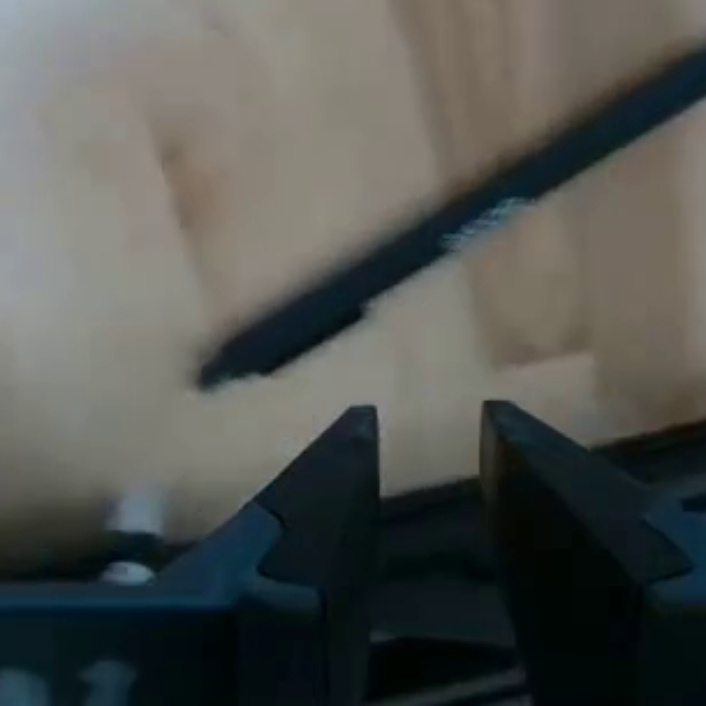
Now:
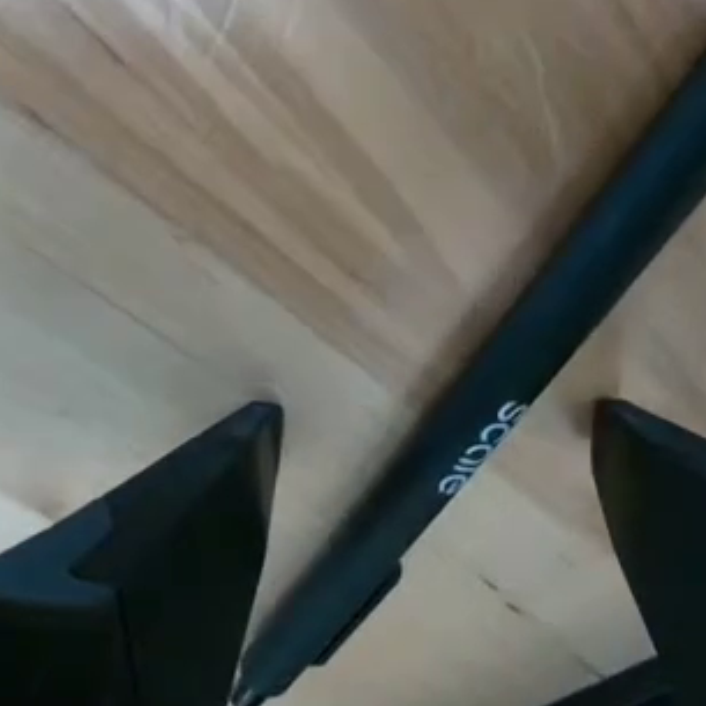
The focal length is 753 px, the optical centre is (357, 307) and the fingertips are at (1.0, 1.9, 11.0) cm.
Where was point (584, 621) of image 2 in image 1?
[446, 420]
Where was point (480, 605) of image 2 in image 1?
[390, 370]
